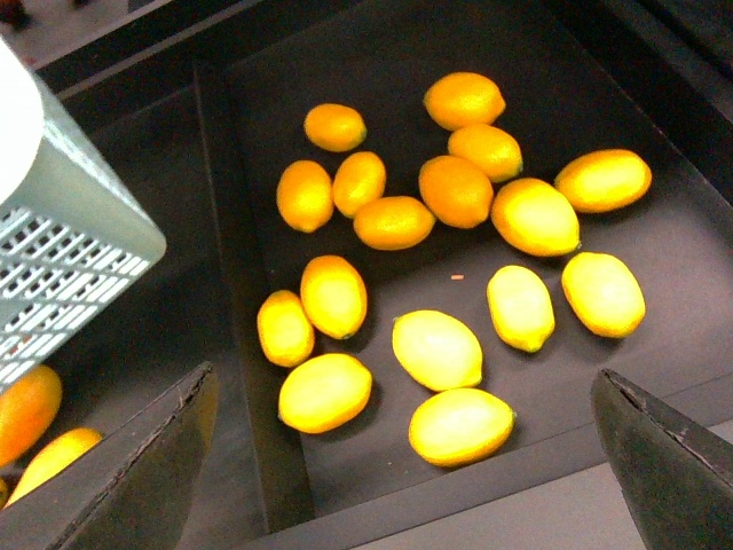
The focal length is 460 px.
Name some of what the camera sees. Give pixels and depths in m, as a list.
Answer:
- lemons (438, 351): 0.394 m
- basket (68, 264): 0.278 m

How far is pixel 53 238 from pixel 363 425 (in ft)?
0.94

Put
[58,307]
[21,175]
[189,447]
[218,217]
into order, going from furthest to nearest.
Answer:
[218,217] → [58,307] → [21,175] → [189,447]

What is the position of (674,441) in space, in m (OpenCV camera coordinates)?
(0.052, 0.027, 0.077)

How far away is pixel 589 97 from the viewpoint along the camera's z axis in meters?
0.52

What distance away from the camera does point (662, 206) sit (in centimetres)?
43.9

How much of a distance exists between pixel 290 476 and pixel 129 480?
0.36 meters

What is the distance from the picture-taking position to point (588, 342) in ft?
1.32

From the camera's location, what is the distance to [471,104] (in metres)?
0.51

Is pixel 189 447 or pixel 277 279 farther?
pixel 277 279

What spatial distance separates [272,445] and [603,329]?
29.9 cm

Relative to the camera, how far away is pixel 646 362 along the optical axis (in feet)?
1.25

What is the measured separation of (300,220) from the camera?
0.52 metres

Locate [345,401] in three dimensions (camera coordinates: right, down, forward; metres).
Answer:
(-0.019, 0.107, 0.403)

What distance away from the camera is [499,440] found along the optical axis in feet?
1.17

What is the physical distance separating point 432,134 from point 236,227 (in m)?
0.26

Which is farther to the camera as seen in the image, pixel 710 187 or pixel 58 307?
pixel 710 187

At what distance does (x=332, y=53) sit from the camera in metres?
0.68
